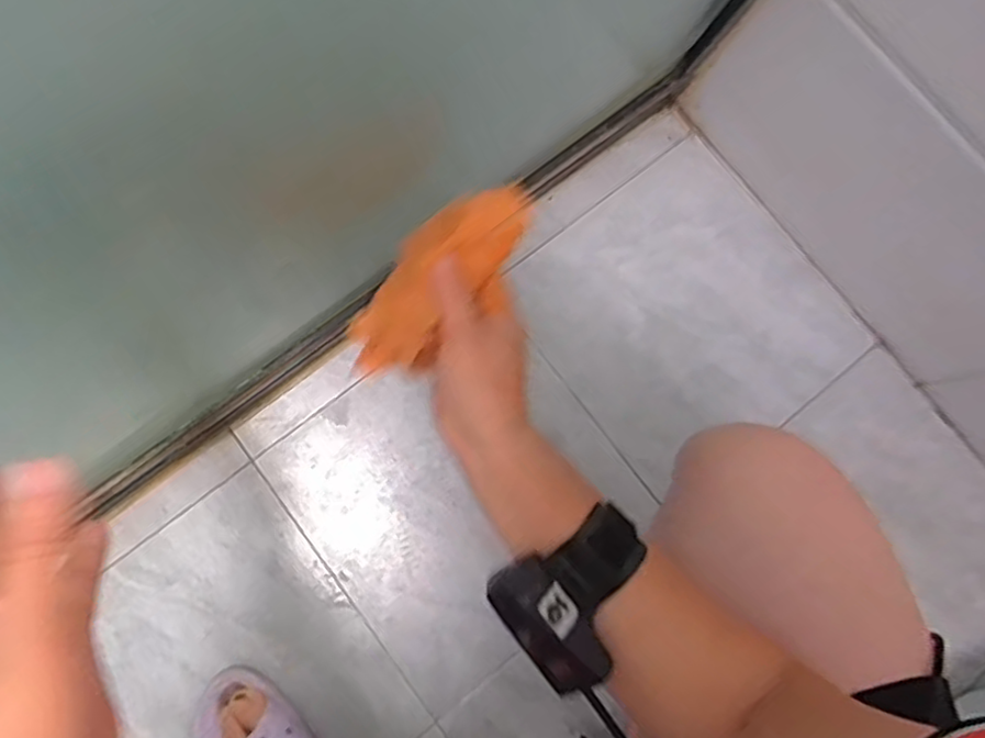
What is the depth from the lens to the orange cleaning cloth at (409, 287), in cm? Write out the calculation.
Edges: (348, 338), (532, 204)
True size parallel to the image plane ≈ 14.5 cm
Size in the image = √((532 - 348)² + (338 - 204)²) = 228 px
Focal length ≈ 710 px
Depth = focal length × true size / size in the image = 710 × 14.5 / 228 = 45.2 cm
